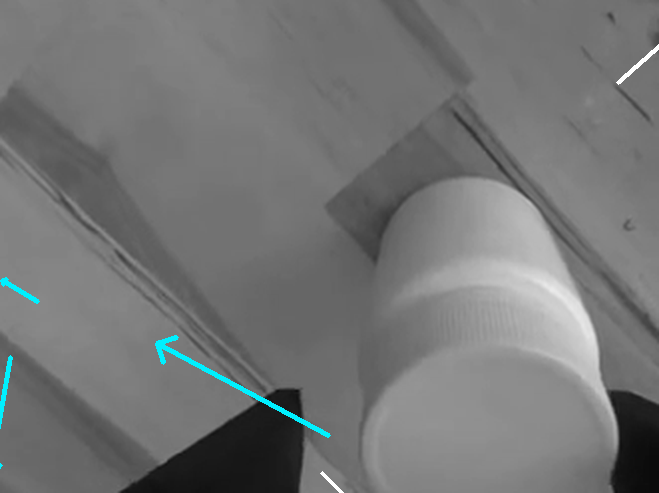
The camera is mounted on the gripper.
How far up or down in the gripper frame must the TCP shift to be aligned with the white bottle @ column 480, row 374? 1.7 cm up.
